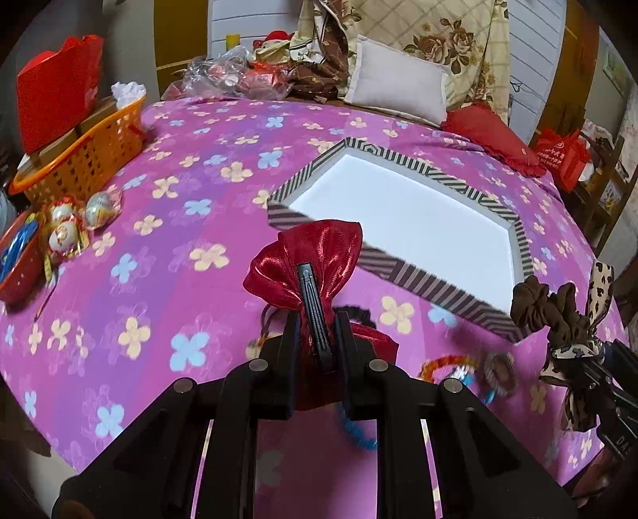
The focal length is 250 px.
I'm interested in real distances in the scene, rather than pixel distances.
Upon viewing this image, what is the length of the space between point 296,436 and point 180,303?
0.157 m

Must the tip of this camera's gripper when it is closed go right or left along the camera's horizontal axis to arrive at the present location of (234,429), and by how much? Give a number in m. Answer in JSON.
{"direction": "left", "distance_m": 0.021}

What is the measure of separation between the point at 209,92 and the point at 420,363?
896mm

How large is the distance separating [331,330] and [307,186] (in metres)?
0.249

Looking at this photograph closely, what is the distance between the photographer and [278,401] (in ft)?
0.219

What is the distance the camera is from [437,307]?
23.0cm

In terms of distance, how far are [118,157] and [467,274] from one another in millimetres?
617

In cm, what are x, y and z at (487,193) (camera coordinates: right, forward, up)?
(35.8, 40.7, 14.1)

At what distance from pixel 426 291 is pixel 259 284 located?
169 millimetres

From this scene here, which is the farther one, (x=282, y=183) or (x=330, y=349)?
(x=282, y=183)

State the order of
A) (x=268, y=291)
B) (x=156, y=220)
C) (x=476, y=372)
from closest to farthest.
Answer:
(x=268, y=291) < (x=476, y=372) < (x=156, y=220)

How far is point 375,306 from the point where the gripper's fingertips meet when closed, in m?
0.111

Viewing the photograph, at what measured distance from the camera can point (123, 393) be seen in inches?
5.58

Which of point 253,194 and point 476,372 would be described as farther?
point 253,194

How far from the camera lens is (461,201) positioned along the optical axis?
1.153ft

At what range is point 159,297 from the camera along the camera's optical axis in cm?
20.7

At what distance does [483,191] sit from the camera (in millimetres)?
410

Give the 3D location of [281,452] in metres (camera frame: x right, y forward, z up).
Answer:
(-0.025, 0.139, -0.139)

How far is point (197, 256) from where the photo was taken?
24.2 cm

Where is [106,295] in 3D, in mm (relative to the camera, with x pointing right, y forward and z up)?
(-231, 196, -37)

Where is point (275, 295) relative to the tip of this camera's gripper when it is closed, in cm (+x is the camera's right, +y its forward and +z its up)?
(-2.1, -0.3, 1.7)

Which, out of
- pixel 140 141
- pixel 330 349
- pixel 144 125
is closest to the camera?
pixel 330 349

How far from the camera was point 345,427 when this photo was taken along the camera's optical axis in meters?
0.153

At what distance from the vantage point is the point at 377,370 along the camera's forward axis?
0.075m

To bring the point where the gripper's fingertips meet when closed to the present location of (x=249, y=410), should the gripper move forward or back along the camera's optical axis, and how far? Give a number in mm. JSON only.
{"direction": "back", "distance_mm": 71}

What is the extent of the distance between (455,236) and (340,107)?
1.739 ft

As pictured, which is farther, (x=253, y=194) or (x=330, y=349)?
(x=253, y=194)
